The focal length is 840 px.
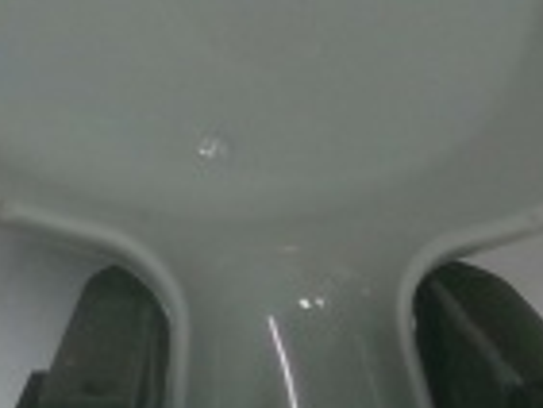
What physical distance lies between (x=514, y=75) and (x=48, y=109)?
8.6cm

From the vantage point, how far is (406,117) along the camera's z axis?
5.68 inches

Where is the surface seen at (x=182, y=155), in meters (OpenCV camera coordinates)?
(-0.014, -0.007, 0.126)

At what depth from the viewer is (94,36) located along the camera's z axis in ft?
0.450

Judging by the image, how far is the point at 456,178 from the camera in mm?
129

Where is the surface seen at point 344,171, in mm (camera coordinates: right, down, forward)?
(11, -5, 131)

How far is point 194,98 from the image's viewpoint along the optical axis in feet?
0.443

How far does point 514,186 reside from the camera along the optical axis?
4.82 inches

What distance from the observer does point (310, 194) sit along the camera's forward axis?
4.95 inches

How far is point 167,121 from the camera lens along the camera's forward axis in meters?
0.130

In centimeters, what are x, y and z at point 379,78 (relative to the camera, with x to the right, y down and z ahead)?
(1.8, -2.1, 14.9)

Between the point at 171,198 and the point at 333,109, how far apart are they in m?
0.036

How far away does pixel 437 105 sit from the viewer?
0.487ft

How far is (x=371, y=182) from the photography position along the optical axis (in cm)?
13.0
